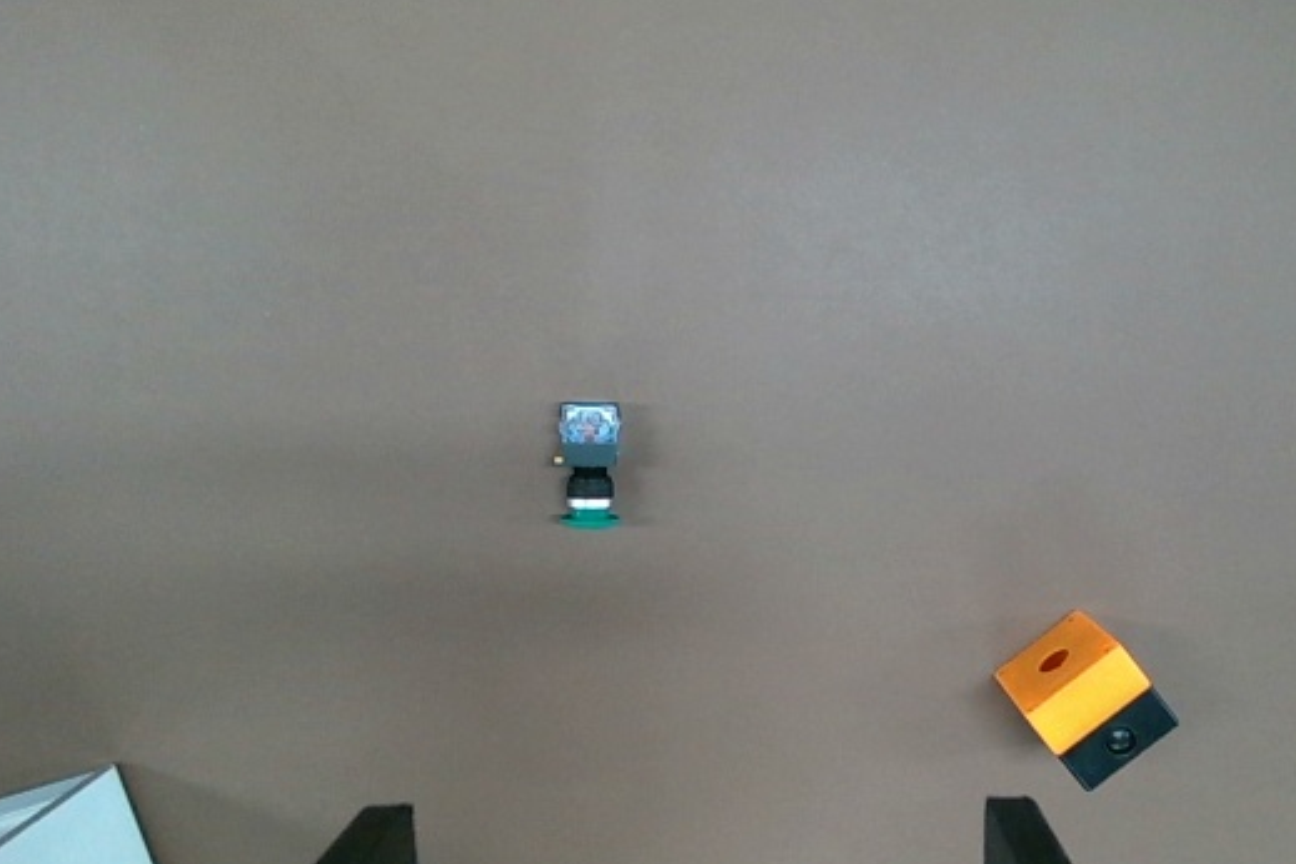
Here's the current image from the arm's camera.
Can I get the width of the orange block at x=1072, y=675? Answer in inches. 2.8 inches
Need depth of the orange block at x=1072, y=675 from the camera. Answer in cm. 58.1 centimeters
